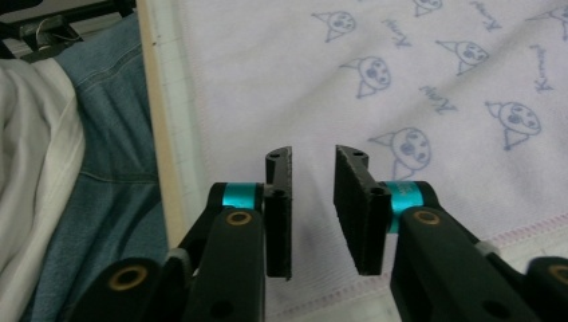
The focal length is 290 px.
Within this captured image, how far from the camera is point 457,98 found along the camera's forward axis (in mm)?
162

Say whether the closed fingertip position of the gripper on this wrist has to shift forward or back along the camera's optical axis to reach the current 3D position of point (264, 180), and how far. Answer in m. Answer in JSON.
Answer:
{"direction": "forward", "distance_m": 0.028}

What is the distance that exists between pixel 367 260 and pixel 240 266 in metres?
0.040

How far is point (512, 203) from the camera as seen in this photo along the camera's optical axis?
0.434 feet

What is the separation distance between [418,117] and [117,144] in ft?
0.938

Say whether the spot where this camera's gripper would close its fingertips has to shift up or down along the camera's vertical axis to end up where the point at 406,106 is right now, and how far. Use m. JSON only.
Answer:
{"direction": "up", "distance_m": 0.037}

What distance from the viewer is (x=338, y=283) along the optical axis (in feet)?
0.380

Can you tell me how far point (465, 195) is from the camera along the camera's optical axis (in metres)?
0.135

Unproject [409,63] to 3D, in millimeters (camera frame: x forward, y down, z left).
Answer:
(176, -59, -76)

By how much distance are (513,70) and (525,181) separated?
2.85 inches

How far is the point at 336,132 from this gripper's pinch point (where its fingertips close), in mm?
54

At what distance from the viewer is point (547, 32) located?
0.179 m

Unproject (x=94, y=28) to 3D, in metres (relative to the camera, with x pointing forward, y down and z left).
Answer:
(1.180, -0.538, 0.772)

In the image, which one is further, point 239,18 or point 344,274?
point 239,18

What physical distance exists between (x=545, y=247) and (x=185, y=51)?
22.2 cm

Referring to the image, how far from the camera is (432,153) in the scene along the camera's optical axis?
5.77 inches

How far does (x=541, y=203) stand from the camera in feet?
0.431

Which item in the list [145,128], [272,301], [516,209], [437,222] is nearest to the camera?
[437,222]

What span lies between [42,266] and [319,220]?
21.8 cm

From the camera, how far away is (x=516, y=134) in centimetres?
14.8

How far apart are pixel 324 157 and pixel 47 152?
9.22 inches

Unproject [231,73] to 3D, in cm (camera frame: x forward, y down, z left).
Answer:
(18.4, -5.5, 3.3)

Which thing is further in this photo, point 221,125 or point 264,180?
point 221,125

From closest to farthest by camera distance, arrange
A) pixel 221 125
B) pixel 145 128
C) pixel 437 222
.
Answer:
pixel 437 222 < pixel 221 125 < pixel 145 128

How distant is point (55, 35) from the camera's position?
999mm

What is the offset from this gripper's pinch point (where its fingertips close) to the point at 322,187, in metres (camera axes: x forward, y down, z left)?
(0.024, 0.006, -0.009)

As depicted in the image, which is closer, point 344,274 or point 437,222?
point 437,222
